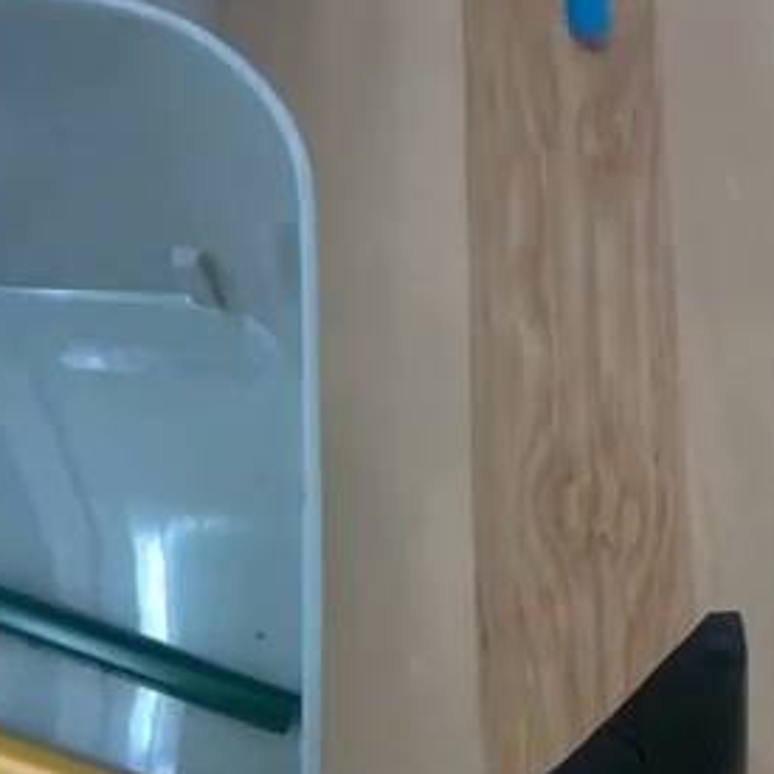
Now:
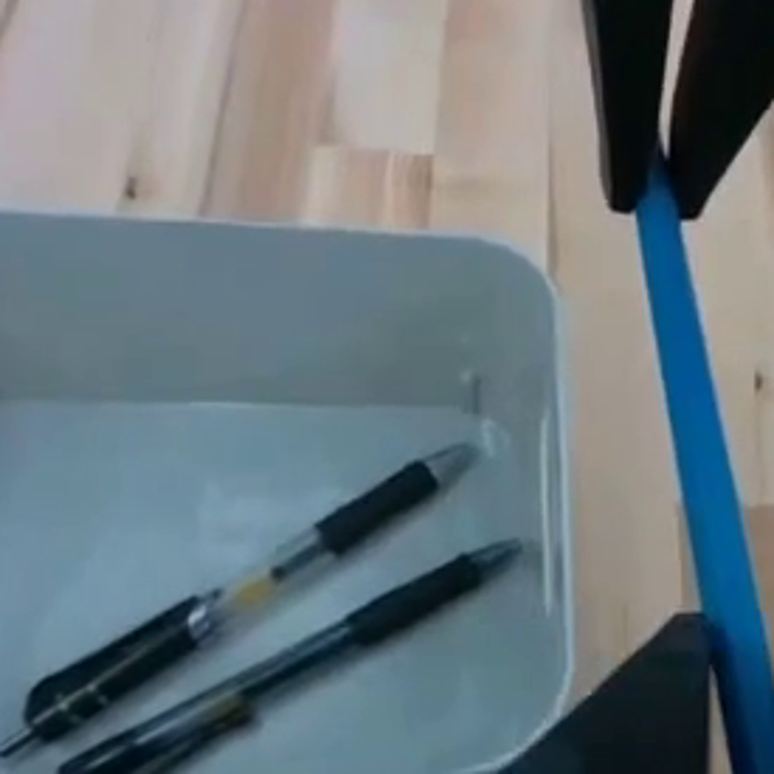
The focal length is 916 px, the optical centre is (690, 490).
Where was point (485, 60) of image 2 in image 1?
out of view
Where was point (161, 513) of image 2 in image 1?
out of view
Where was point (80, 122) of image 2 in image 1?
out of view
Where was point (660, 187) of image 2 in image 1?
moved
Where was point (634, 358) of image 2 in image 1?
out of view
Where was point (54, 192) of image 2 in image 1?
out of view
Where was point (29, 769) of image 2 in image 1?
out of view
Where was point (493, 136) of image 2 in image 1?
out of view
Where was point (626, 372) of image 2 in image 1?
out of view
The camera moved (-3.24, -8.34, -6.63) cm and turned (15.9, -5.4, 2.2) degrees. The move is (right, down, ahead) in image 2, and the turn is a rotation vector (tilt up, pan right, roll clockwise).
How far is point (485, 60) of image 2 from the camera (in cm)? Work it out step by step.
Match in image 1: out of view, so can't triangulate
Depth by eye ≈ 38.3 cm
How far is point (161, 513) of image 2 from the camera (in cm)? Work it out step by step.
Match in image 1: out of view, so can't triangulate
Depth by eye ≈ 27.1 cm
